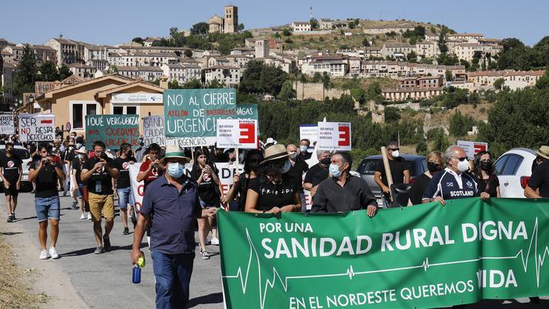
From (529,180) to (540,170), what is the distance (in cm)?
23

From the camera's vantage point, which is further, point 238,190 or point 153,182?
point 238,190

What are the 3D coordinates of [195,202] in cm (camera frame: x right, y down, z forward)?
(-75, 46, 773)

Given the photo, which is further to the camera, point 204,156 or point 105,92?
point 105,92

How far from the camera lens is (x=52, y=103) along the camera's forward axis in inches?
2243

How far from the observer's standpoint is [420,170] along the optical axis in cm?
1736

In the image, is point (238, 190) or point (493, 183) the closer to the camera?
point (238, 190)

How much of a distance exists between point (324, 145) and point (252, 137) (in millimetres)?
3480

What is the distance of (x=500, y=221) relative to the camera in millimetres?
8454

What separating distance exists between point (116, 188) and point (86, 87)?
42.9 metres

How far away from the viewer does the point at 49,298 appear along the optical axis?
31.8 ft

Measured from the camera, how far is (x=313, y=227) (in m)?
7.81

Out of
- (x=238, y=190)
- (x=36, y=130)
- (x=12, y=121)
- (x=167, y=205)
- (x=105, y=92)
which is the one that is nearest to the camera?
(x=167, y=205)

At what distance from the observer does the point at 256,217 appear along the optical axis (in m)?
7.72

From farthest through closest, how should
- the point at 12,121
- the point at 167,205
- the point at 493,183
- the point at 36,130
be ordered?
1. the point at 12,121
2. the point at 36,130
3. the point at 493,183
4. the point at 167,205

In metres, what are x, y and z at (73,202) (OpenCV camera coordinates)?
(-5.63, 1.33, 22.67)

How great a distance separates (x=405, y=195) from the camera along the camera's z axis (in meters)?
11.8

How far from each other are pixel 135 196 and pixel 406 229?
7.36 m

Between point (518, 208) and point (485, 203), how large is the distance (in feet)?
1.42

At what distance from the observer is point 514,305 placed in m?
9.14

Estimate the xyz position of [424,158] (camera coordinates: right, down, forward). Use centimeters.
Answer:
(337, 9, 1811)

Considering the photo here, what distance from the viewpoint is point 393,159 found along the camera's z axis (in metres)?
14.1

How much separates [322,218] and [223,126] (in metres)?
8.07
